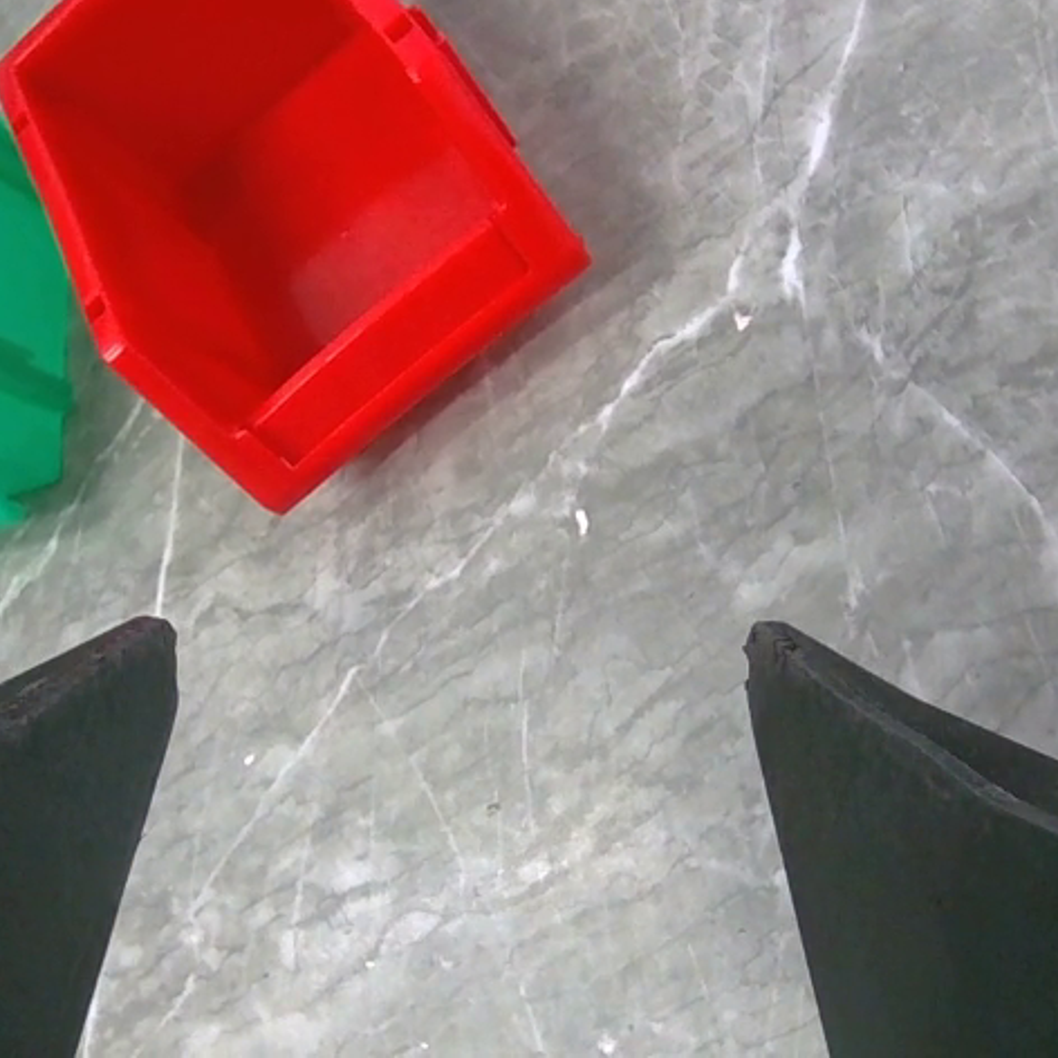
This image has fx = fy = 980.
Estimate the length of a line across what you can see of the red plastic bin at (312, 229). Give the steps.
Physical span ≈ 12.2 cm
Edges: (89, 324), (441, 39)
Span in pixels = sqrt((441 - 89)^2 + (324 - 39)^2) = 453 px
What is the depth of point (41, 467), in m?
0.363
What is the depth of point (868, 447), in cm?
25.0
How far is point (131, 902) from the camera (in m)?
0.312
